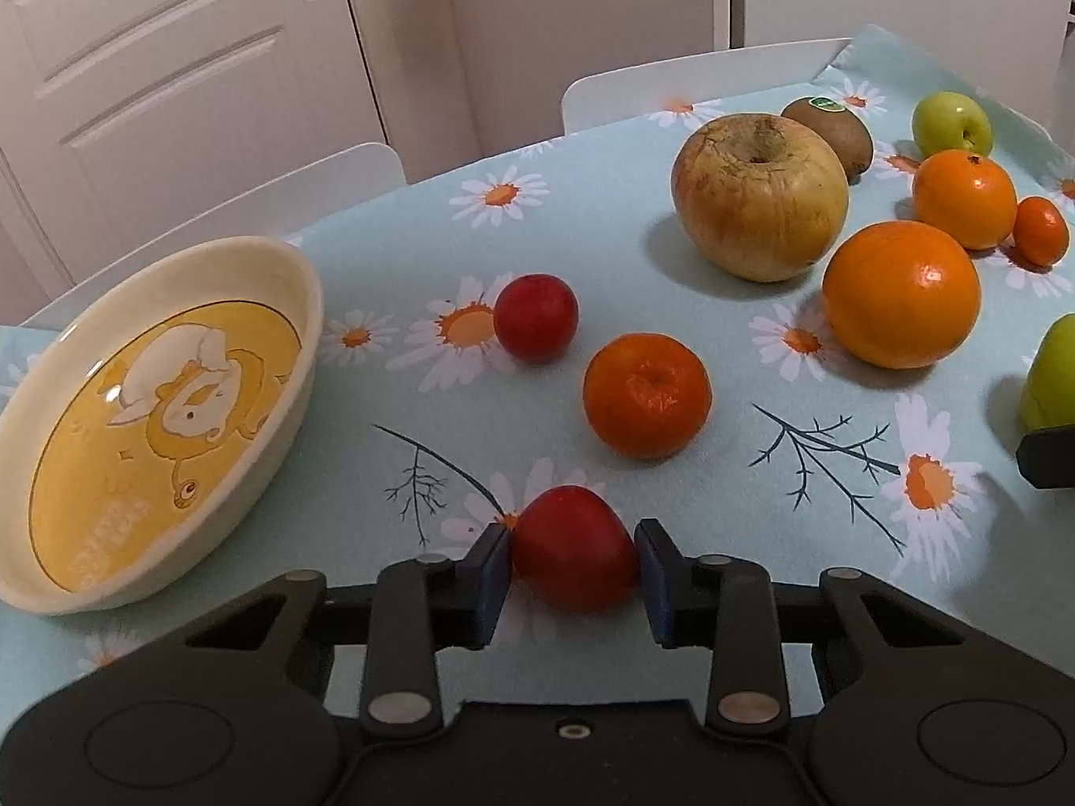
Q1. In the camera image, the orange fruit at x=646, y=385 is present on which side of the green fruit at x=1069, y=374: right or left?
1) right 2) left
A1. 2

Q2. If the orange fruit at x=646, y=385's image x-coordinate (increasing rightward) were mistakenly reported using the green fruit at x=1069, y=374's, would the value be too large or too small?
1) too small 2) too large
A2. 2

